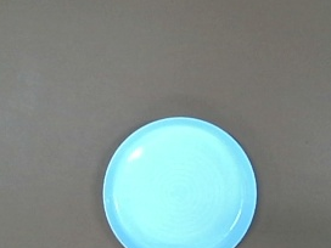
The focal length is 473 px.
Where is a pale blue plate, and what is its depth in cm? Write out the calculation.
Position in the image: (179, 193)
Opposite edges: (103, 193), (257, 193)
Size in pixels = 257 − 103 = 154 px
True size ≈ 18.8 cm
Depth = focal length × true size / size in pixels = 473 × 18.8 / 154 = 57.7 cm
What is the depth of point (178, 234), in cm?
58.4
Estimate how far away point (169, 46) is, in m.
0.590
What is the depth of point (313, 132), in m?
0.589
